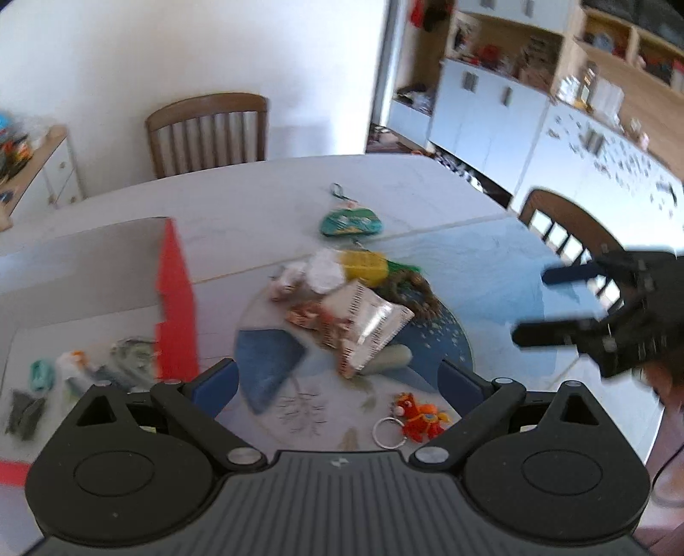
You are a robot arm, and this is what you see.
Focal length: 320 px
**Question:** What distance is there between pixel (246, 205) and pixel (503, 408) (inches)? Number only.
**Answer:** 18.8

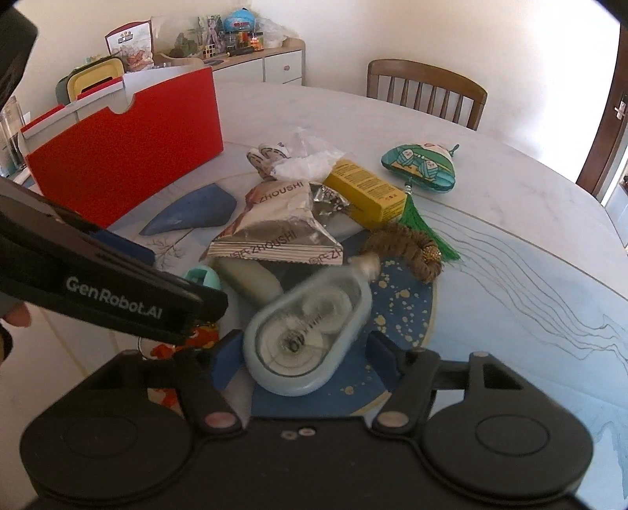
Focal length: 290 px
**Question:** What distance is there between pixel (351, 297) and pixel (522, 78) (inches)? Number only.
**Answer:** 45.3

